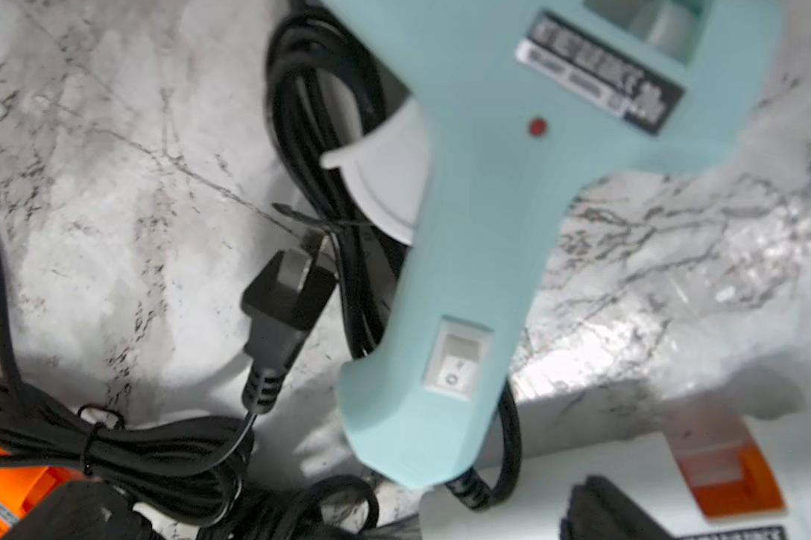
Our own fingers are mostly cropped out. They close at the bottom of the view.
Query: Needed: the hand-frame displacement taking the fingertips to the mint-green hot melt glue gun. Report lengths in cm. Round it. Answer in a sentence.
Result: Relative to the jaws and in their own frame, the mint-green hot melt glue gun is 4 centimeters to the right, 8 centimeters up and 2 centimeters forward.
